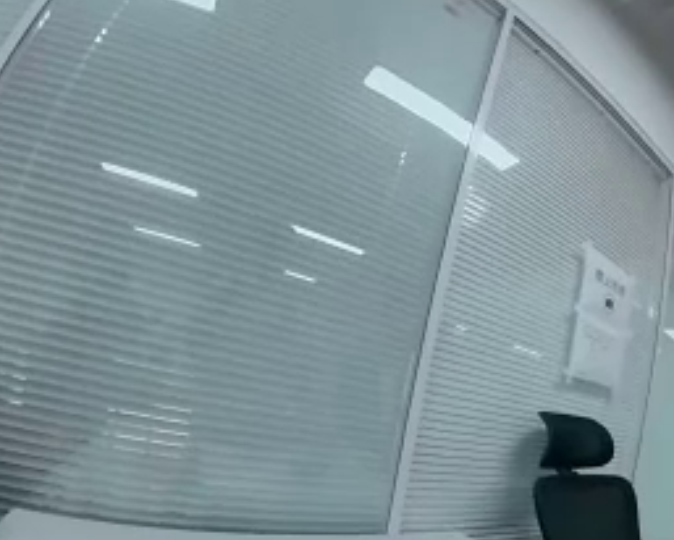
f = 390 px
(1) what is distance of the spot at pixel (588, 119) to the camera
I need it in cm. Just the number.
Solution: 133
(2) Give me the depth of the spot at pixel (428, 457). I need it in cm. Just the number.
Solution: 89
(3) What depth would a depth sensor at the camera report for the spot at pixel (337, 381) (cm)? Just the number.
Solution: 87
